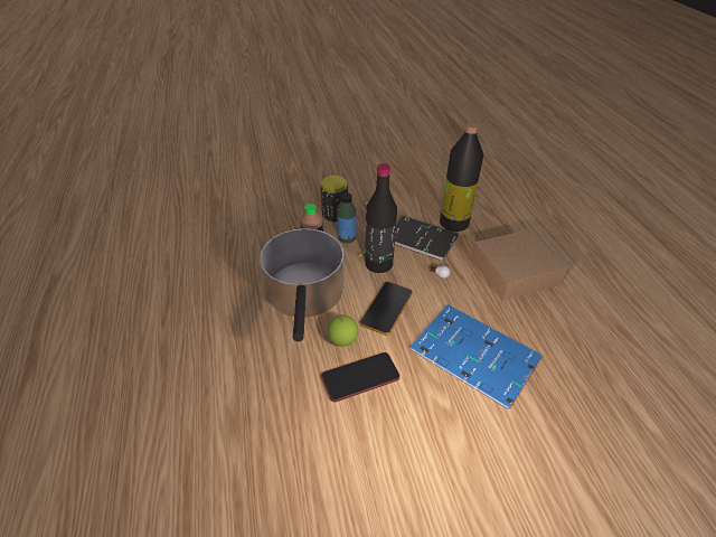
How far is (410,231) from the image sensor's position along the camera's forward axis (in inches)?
54.52

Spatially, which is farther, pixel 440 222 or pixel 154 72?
pixel 154 72

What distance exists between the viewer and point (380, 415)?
97.8cm

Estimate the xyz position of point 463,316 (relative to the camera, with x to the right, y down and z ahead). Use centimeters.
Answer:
(25.4, 11.4, 115.9)

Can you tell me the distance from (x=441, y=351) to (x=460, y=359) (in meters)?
0.045

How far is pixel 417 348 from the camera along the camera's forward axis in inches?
42.85

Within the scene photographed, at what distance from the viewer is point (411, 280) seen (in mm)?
1259

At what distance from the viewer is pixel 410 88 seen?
6.940 ft

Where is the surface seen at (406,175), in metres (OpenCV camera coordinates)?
(0.163, -0.314, 1.619)

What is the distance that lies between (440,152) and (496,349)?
2.868ft

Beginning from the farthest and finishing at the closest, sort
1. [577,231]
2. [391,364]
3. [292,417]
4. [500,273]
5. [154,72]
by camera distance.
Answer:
[154,72], [577,231], [500,273], [391,364], [292,417]

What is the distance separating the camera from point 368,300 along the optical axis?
3.958 ft

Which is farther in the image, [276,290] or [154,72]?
[154,72]

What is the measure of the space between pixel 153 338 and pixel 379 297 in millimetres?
542

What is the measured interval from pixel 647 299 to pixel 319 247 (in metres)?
0.841

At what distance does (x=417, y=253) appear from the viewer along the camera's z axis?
1335 mm

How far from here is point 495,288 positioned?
1229 mm

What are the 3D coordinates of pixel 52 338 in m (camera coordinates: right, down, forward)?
(-0.707, 0.162, 1.114)

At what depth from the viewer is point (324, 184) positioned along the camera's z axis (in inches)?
53.85

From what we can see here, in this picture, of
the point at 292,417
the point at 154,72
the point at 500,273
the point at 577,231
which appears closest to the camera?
the point at 292,417

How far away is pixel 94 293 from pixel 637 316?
53.01 inches

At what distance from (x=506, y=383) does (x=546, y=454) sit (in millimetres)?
159

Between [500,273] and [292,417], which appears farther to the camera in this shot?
[500,273]
